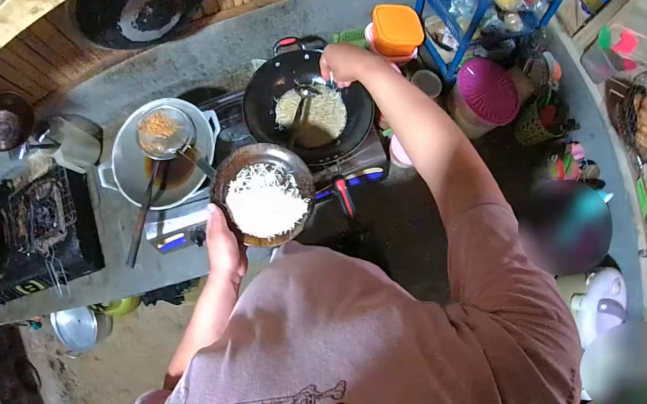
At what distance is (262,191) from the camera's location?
601 mm

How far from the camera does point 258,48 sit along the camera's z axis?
94.1cm

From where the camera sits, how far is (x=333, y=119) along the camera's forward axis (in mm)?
854

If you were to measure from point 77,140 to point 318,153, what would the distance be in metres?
0.786

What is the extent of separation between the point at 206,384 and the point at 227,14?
2.725ft

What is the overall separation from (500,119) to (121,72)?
1.103 metres

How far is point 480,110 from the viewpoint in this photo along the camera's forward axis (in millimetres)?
850

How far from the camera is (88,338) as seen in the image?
50.73 inches

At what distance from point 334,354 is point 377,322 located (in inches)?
2.15

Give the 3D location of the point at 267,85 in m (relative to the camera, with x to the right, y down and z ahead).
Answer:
(-0.137, -0.296, 0.794)

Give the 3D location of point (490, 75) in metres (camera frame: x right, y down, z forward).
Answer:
(0.518, -0.369, 0.851)

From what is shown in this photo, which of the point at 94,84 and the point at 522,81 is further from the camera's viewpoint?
the point at 522,81

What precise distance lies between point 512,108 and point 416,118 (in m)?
0.609

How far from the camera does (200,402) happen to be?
0.829 feet

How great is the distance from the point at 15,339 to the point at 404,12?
288.1cm

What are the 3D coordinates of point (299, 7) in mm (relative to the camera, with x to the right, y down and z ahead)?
(-50, -552, 822)

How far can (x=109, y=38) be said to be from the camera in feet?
1.683

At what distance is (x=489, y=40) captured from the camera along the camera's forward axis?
2.959ft

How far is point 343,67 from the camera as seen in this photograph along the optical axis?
0.538 metres
